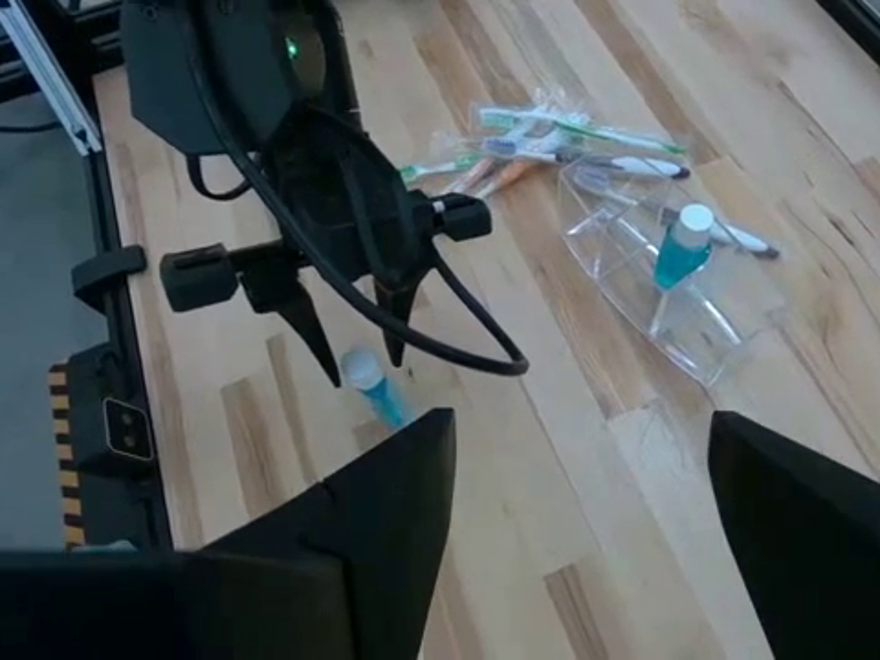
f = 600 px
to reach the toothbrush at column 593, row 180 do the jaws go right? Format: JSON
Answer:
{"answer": true}
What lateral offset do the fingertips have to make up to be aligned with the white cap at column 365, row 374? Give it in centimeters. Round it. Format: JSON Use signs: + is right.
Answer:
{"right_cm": -11}
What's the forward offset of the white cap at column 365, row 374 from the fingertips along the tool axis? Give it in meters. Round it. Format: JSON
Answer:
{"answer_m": 0.24}
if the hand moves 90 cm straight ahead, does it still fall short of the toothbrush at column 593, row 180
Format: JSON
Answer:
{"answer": false}
